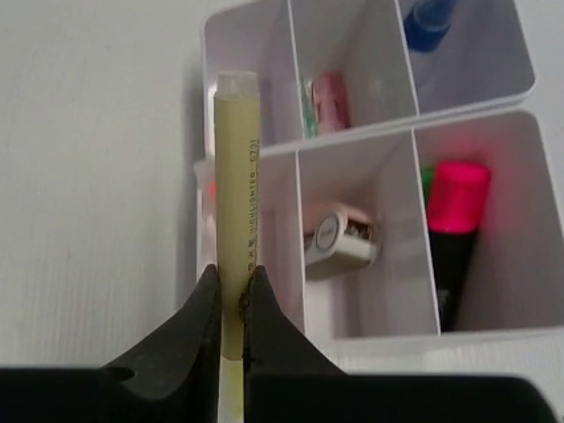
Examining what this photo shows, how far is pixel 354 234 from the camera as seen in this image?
0.913 feet

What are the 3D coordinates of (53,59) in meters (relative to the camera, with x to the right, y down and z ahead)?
(-0.160, -0.107, 0.358)

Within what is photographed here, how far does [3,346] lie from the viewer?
0.954 ft

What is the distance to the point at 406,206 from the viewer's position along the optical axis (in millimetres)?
244

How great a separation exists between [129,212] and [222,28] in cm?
12.7

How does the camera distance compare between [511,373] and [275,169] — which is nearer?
[275,169]

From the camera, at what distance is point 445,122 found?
0.238 meters

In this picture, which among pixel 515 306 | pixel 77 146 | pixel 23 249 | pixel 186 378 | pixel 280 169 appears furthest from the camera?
pixel 77 146

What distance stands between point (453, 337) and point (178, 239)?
0.181 metres

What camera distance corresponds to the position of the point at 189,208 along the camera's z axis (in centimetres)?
33.3

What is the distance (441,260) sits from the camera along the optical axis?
0.271 metres

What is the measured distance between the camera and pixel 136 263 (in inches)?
12.48

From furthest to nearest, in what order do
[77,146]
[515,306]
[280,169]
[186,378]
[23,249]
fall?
[77,146] > [23,249] > [280,169] > [515,306] > [186,378]

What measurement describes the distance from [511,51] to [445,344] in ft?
0.454

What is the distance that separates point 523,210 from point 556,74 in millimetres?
229

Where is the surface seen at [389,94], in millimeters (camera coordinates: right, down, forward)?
(56, -62, 278)

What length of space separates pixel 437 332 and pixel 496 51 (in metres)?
0.141

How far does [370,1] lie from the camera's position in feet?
0.977

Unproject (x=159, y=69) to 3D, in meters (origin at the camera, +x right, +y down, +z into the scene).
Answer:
(-0.087, -0.100, 0.366)

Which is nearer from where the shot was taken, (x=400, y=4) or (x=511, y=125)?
(x=511, y=125)

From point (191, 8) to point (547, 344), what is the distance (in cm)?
33.8

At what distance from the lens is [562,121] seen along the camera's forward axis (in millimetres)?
392

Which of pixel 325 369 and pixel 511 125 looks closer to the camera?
pixel 325 369
